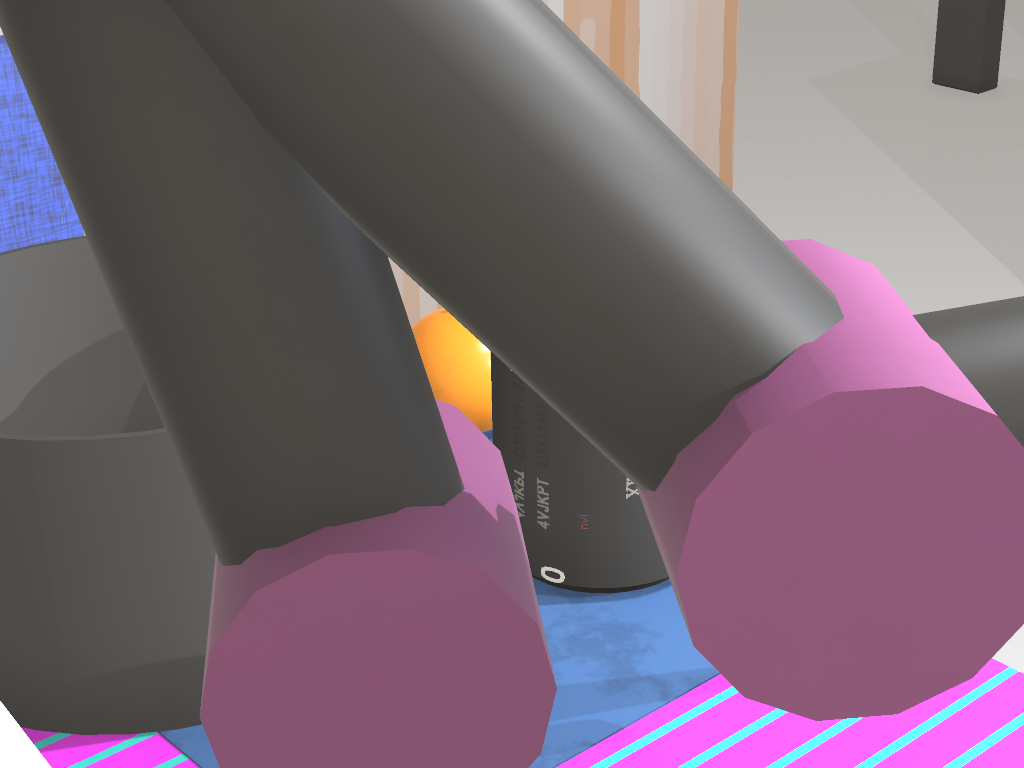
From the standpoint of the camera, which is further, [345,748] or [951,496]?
[345,748]

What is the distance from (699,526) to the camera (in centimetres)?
37.6

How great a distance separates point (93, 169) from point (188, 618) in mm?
253

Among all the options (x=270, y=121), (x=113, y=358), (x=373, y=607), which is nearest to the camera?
(x=270, y=121)

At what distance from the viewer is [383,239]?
0.384 meters

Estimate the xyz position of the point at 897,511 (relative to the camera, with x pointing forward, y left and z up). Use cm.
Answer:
(38.0, -8.3, -2.7)

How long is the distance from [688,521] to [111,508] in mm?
258

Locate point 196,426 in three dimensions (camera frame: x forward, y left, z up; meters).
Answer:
(0.406, 0.072, -0.010)

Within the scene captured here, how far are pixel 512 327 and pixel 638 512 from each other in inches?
11.66

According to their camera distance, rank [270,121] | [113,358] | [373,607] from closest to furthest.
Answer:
[270,121]
[373,607]
[113,358]

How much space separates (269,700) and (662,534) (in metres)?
0.100

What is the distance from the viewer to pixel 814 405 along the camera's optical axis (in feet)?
1.204

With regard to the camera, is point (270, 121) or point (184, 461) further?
point (184, 461)

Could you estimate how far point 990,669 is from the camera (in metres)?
0.640

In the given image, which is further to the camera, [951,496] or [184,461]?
[184,461]

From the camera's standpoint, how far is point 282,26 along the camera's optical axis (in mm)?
355

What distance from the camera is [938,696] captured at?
0.626 meters

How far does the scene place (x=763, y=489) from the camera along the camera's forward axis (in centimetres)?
37.4

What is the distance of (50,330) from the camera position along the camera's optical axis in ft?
2.431

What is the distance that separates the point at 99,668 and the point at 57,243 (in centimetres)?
20.7

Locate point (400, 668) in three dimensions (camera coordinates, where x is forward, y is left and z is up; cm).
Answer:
(41.4, 2.6, -6.6)

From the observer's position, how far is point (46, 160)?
1.112 meters

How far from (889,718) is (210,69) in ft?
1.189
